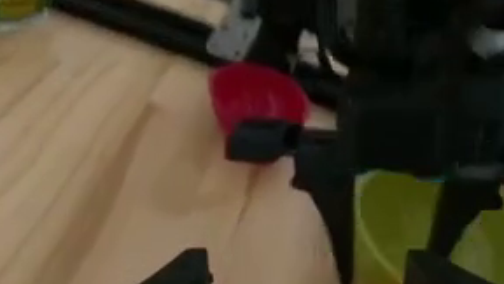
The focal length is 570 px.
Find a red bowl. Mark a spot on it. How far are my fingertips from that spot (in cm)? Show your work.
Where the fingertips would meet: pixel (319, 280), depth ≈ 11.0 cm
Red bowl: pixel (256, 93), depth ≈ 65.8 cm
Forward = object depth - fingertip depth = 65.8 - 11.0 = 54.8 cm
Right of the fingertips ≈ -2.2 cm
Down from the fingertips ≈ -12.0 cm
Total distance = √(forward² + right² + down²) = √(54.8² + (-2.2)² + (-12.0)²) = 56.1 cm
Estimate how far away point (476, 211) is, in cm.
29.2
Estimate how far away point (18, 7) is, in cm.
66.2
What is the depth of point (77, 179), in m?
0.533
